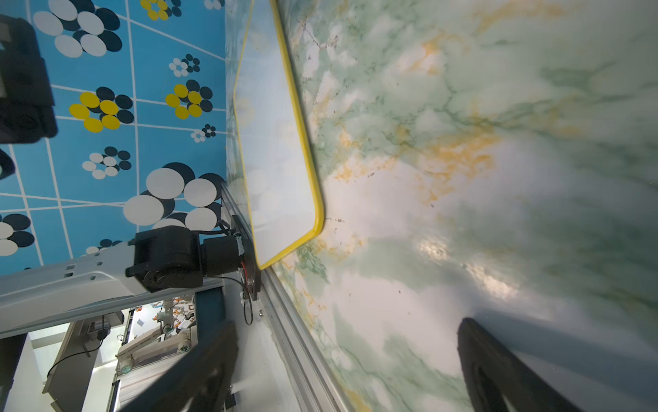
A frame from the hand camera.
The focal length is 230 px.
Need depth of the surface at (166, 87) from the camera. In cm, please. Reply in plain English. The camera's distance to the surface at (166, 87) comes out to 52.8cm.
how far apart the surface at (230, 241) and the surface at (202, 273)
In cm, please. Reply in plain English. distance from the surface at (230, 241) to the surface at (202, 273) is roughly 6.1cm
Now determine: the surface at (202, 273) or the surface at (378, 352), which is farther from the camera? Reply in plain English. Looking at the surface at (202, 273) and the surface at (378, 352), the one further back is the surface at (202, 273).
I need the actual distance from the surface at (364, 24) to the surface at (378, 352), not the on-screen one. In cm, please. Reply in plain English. The direct distance between the surface at (364, 24) and the surface at (378, 352) works out to 18.6cm.
